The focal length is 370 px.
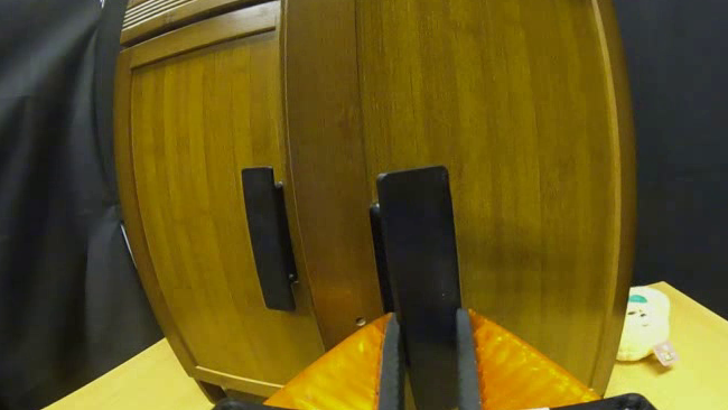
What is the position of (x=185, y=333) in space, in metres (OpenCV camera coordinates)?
(-0.204, 0.165, 0.345)

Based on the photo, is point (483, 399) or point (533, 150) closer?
point (483, 399)

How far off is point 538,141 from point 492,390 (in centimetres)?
15.4

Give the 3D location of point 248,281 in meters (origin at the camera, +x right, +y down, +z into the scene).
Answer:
(-0.101, 0.076, 0.295)

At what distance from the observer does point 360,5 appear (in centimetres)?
13.2

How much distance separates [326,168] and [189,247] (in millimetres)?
238

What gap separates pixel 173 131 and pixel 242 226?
0.117 metres

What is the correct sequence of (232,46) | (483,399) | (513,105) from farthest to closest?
(232,46)
(513,105)
(483,399)

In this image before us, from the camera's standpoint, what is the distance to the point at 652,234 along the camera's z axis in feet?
2.175

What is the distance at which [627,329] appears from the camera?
32.0 centimetres

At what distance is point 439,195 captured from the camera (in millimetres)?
130

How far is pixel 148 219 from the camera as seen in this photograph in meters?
0.314

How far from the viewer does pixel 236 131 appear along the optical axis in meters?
0.272

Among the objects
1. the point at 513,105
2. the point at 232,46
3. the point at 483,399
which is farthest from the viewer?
the point at 232,46

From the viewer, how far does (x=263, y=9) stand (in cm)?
24.4

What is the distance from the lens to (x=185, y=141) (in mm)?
286

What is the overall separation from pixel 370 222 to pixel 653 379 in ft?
1.300

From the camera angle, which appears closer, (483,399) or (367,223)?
(483,399)

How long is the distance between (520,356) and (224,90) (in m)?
0.286

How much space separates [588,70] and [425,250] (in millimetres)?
182

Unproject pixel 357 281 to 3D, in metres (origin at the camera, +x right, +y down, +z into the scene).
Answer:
(-0.003, 0.035, 0.143)

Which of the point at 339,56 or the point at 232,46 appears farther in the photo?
the point at 232,46

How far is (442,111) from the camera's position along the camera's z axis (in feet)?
0.514
